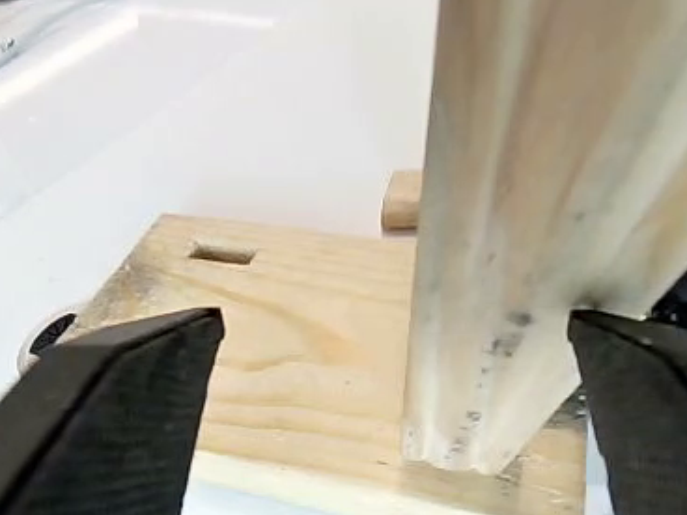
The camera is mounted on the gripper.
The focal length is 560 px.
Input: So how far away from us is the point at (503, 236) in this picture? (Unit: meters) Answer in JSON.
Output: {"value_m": 0.090}
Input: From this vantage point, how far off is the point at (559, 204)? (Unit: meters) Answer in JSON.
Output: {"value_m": 0.082}
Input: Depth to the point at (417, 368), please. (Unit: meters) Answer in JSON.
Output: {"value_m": 0.151}
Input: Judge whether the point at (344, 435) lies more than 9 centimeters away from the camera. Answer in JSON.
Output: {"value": true}
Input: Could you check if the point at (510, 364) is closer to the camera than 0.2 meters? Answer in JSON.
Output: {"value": true}
